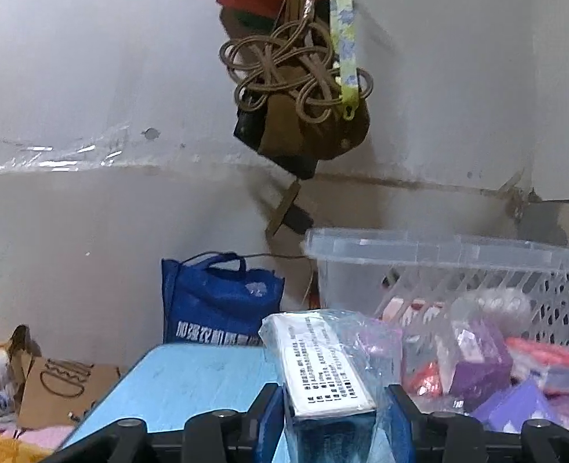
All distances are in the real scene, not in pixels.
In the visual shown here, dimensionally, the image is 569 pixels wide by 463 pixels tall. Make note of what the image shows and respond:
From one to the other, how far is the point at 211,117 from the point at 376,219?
1.643ft

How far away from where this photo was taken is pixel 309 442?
123 mm

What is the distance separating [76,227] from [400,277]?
0.82 m

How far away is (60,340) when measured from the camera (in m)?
0.89

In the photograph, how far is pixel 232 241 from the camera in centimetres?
101.8

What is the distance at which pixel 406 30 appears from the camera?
115.0cm

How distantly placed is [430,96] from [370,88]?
0.47 metres

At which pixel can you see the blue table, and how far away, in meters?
(194, 378), 0.365 meters

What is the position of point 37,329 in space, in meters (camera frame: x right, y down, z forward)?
(-0.578, 0.201, 0.872)

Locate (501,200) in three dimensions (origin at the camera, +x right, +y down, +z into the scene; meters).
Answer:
(0.695, -0.120, 1.282)

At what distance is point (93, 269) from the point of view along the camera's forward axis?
91.4 centimetres

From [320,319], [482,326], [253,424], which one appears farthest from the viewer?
[482,326]

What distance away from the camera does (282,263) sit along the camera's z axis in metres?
1.06

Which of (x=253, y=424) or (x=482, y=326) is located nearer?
(x=253, y=424)

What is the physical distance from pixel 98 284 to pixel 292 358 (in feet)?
2.90

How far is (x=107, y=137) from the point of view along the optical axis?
0.92 m

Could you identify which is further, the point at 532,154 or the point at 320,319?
the point at 532,154

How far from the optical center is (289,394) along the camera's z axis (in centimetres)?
13.2
